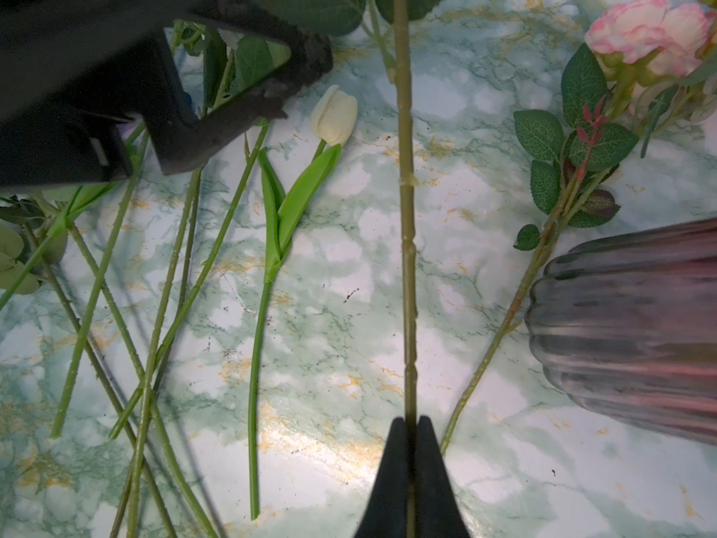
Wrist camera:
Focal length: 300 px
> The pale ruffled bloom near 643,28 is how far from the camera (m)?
Maybe 0.166 m.
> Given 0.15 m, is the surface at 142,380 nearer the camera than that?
no
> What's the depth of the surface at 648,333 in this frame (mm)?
I'd estimate 98 mm.
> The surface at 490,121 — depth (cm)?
About 24.1 cm from the camera.
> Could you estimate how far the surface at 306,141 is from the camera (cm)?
Roughly 28.3 cm.
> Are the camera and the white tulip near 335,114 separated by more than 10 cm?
yes
